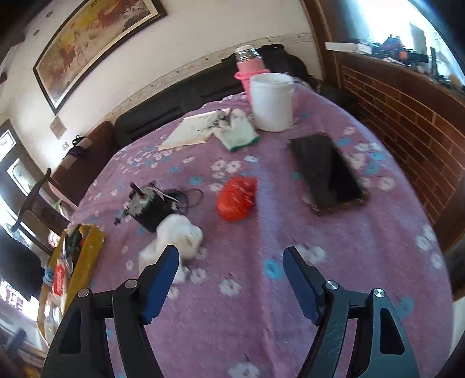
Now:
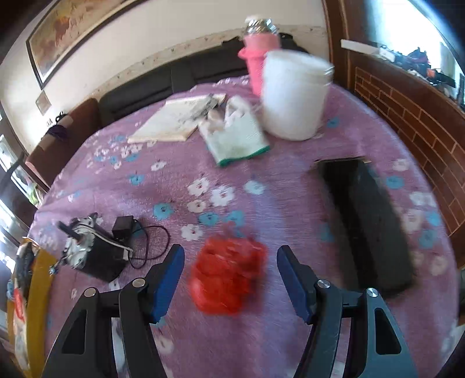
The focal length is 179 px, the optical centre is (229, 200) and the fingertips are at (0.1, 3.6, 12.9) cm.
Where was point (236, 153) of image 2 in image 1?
[239, 143]
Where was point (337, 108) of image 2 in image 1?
[306, 105]
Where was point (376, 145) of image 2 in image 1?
[332, 123]
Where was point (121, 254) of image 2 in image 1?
[170, 205]
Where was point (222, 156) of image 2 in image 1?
[232, 146]
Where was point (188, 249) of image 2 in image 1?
[214, 195]
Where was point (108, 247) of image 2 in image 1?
[162, 201]
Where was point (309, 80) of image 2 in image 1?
[277, 92]
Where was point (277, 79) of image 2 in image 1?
[258, 94]
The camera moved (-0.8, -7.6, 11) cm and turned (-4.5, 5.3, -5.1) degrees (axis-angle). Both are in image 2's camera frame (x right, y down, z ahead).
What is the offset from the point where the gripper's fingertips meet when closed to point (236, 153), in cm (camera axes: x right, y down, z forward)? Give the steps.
Match in image 1: (239, 143)
Lens distortion: too large to triangulate
Estimated depth ≈ 20.1 cm
Right of the camera = (x - centre x) · depth / focal length = (236 - 229) · 20.1 / 179 = 0.8 cm
Down from the camera = (y - centre y) · depth / focal length = (153 - 200) · 20.1 / 179 = -5.3 cm
Offset = (right, down, depth) - fingertips = (0.8, -5.3, 20.1) - (0.1, 3.6, 12.9) = (0.7, -8.9, 7.2) cm
Would the fingertips close on that exact spot? no
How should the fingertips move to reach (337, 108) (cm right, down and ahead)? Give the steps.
Match in image 1: (306, 105)
Lens distortion: too large to triangulate
Estimated depth ≈ 21.0 cm
Right of the camera ≈ 16.5 cm
Down from the camera ≈ -14.2 cm
Offset = (right, down, depth) - fingertips = (16.5, -14.2, 21.0) - (0.1, 3.6, 12.9) = (16.4, -17.8, 8.1) cm
Would the fingertips close on that exact spot? no
